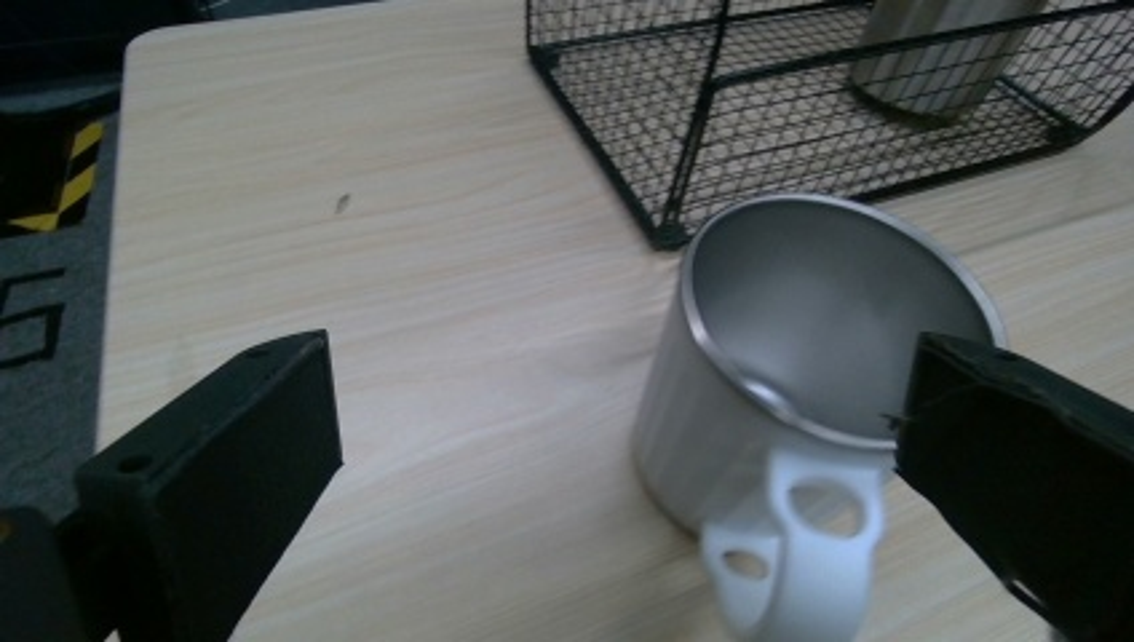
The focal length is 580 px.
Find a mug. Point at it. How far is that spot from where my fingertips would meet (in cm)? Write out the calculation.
Where the fingertips would meet: at (616, 360), depth ≈ 11.4 cm
Mug: at (817, 284), depth ≈ 20.1 cm
Ahead = object depth − fingertip depth = 20.1 − 11.4 = 8.7 cm
Right of the fingertips ≈ 7.7 cm
Down from the fingertips ≈ -2.0 cm
Distance = √(ahead² + right² + down²) = √(8.7² + 7.7² + (-2.0)²) = 11.8 cm
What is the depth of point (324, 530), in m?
0.212
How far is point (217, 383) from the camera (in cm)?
7.1
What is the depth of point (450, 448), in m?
0.233
